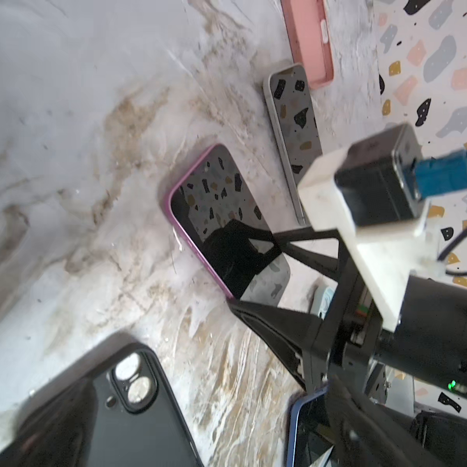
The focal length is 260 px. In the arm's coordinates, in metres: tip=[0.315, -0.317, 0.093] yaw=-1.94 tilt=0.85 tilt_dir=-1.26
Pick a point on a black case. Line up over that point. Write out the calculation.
Black case: at (119, 413)
Spot straight below the gripper: (116, 341)
Offset right in the image ≈ 0.002 m
Offset up in the image ≈ -0.039 m
Image right, in the arm's axes = (cos(yaw), sin(yaw)) = (cos(-1.94), sin(-1.94)) = (-0.361, -0.933)
Image up, in the arm's axes = (-sin(yaw), cos(yaw)) = (0.933, -0.361)
Move = offset right × image right + offset up × image up = 0.002 × (-0.361, -0.933) + (-0.039) × (0.933, -0.361) = (-0.037, 0.012) m
New position = tip + move = (0.315, -0.317) + (-0.037, 0.012) = (0.278, -0.305) m
Length of the move = √((-0.037)² + 0.012²) = 0.039 m
Lined up to begin with (within 0.02 m)? 0.039 ≥ 0.02, so no
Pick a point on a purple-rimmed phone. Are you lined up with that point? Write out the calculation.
Purple-rimmed phone: at (220, 202)
Spot straight below the gripper: (116, 341)
Offset right in the image ≈ 0.074 m
Offset up in the image ≈ 0.085 m
Image right, in the arm's axes = (cos(yaw), sin(yaw)) = (cos(-1.94), sin(-1.94)) = (-0.361, -0.933)
Image up, in the arm's axes = (-sin(yaw), cos(yaw)) = (0.933, -0.361)
Move = offset right × image right + offset up × image up = 0.074 × (-0.361, -0.933) + 0.085 × (0.933, -0.361) = (0.053, -0.100) m
New position = tip + move = (0.315, -0.317) + (0.053, -0.100) = (0.368, -0.417) m
Length of the move = √(0.053² + (-0.100)²) = 0.113 m
Lined up (within 0.02 m)? 0.113 ≥ 0.02, so no
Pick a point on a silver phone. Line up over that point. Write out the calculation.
Silver phone: at (293, 129)
Spot straight below the gripper: (116, 341)
Offset right in the image ≈ 0.170 m
Offset up in the image ≈ 0.164 m
Image right, in the arm's axes = (cos(yaw), sin(yaw)) = (cos(-1.94), sin(-1.94)) = (-0.361, -0.933)
Image up, in the arm's axes = (-sin(yaw), cos(yaw)) = (0.933, -0.361)
Move = offset right × image right + offset up × image up = 0.170 × (-0.361, -0.933) + 0.164 × (0.933, -0.361) = (0.092, -0.218) m
New position = tip + move = (0.315, -0.317) + (0.092, -0.218) = (0.407, -0.535) m
Length of the move = √(0.092² + (-0.218)²) = 0.237 m
Lined up to begin with (within 0.02 m)? 0.237 ≥ 0.02, so no
